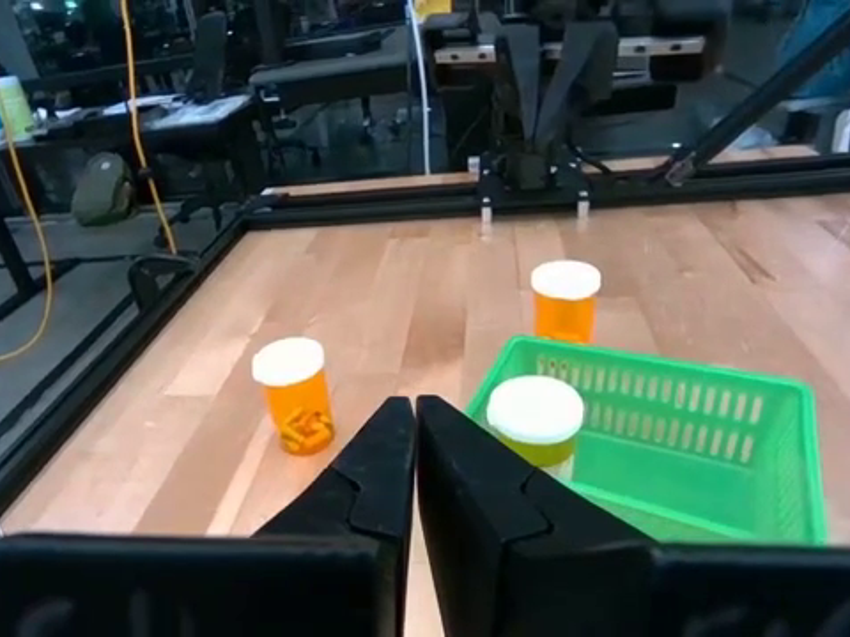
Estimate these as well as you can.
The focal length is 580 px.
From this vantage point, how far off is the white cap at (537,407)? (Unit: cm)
28.3 cm

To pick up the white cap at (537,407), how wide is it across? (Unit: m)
0.045 m

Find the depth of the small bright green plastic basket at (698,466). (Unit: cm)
32.0 cm

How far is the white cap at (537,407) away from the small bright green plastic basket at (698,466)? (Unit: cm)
11.7 cm

